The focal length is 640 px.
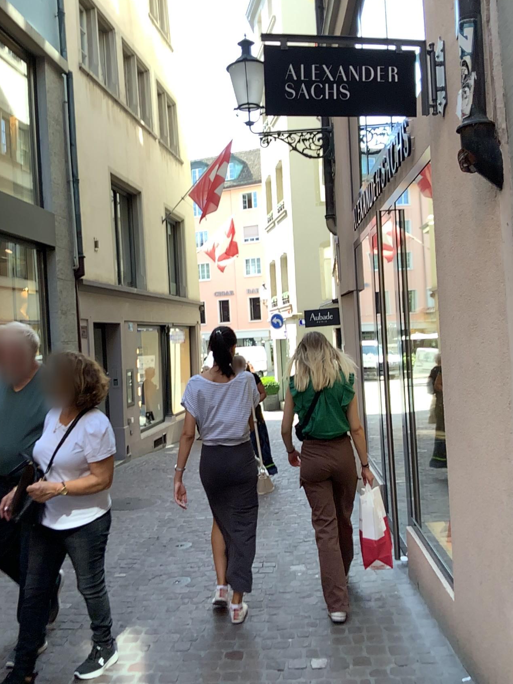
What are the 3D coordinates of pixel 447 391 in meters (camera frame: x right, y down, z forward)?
(0.90, 0.24, 3.03)

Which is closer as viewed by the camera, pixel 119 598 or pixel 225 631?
pixel 225 631

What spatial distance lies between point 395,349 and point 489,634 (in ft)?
7.37

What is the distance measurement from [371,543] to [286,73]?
8.43 ft

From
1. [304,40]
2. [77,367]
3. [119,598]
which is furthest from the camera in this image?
[119,598]

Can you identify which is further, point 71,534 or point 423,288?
point 423,288

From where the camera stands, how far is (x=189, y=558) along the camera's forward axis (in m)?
4.96

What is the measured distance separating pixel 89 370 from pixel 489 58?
2106 mm

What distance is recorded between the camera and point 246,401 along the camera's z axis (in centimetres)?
375

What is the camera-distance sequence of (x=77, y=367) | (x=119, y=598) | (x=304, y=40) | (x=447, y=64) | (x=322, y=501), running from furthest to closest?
(x=119, y=598), (x=322, y=501), (x=77, y=367), (x=304, y=40), (x=447, y=64)

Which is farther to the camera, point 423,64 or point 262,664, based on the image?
point 262,664

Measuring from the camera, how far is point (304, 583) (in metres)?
4.20

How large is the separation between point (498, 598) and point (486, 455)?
1.69ft

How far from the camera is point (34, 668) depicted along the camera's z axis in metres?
3.14

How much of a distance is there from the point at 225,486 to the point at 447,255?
5.99 ft

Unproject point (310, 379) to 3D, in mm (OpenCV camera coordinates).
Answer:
(315, 220, 3749)

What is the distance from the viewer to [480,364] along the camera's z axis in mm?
2527

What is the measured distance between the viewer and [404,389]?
448 cm

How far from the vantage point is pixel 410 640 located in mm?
3248

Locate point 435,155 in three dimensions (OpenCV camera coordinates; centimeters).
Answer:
(86, -89, 307)

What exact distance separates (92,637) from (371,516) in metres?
1.65

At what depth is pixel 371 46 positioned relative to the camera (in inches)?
109

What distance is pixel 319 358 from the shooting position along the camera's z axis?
3.74 metres
